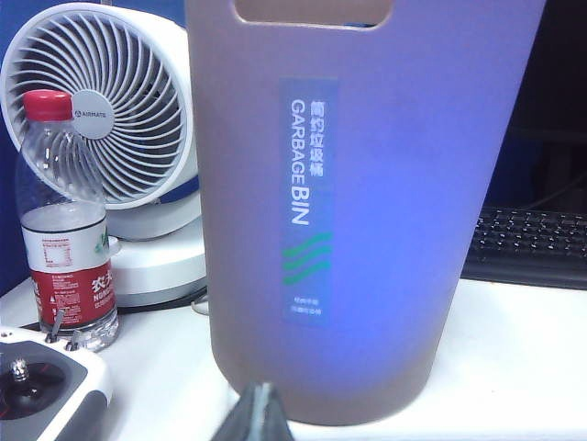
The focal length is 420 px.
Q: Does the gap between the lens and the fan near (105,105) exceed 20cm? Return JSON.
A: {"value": true}
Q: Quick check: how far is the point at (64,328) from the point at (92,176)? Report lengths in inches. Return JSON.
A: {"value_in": 4.7}
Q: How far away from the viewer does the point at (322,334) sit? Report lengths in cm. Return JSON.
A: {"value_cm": 22.1}
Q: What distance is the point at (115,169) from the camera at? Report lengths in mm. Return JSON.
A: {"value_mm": 405}
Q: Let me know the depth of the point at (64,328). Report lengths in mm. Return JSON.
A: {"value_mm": 327}
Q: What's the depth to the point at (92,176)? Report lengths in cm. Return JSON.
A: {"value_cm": 33.1}
